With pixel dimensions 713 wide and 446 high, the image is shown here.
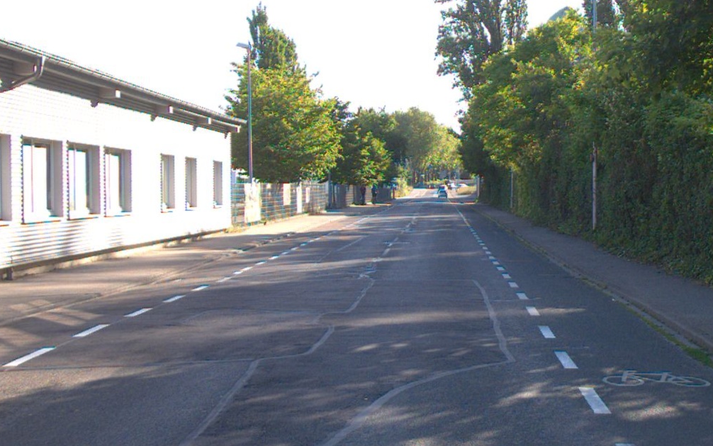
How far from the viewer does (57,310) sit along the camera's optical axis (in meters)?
16.6

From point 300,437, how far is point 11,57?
13645 millimetres

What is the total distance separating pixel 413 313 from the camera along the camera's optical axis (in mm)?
14370

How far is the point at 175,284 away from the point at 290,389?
1229 cm

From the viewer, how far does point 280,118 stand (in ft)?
184

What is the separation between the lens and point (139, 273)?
2383 centimetres

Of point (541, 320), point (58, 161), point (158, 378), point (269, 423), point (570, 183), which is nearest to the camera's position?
point (269, 423)

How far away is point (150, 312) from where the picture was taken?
15.4 m

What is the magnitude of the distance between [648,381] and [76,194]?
1718 cm

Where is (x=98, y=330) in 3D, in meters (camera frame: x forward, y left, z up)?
(13.39, 2.91, -1.16)

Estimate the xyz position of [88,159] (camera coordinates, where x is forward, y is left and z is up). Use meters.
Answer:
(25.32, 5.73, 1.30)

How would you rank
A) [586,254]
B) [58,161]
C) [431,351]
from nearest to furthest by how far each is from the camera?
[431,351]
[58,161]
[586,254]

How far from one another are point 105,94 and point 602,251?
12161 millimetres

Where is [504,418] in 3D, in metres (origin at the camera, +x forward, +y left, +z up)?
(7.93, -1.03, -1.29)

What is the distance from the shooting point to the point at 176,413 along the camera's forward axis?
8.31m

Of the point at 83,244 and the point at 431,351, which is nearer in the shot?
the point at 431,351

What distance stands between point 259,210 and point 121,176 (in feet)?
68.6

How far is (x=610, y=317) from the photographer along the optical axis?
14.1 meters

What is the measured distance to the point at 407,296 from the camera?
16466 millimetres

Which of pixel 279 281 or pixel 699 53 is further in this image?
pixel 279 281

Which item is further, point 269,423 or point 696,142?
point 696,142

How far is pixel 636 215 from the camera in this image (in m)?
25.2

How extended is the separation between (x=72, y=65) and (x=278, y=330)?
430 inches
